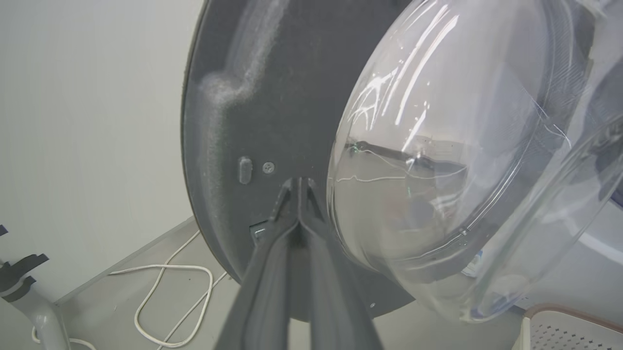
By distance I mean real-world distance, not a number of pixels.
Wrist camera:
Please compute the straight-line distance between the point at column 431, row 329 and the point at column 175, row 202.
Somewhere around 92.2 cm.
The point at column 75, row 257 and the point at column 195, row 234: distance?
It comes to 36.7 cm.
closer one? the point at column 88, row 324 / the point at column 175, row 202
Looks like the point at column 88, row 324.
please estimate depth for the point at column 49, row 295
Depth: 68.0 cm.
Quick one: the point at column 75, row 257 or the point at column 195, row 234, which is farther out from the camera?
The point at column 195, row 234, I'd say.
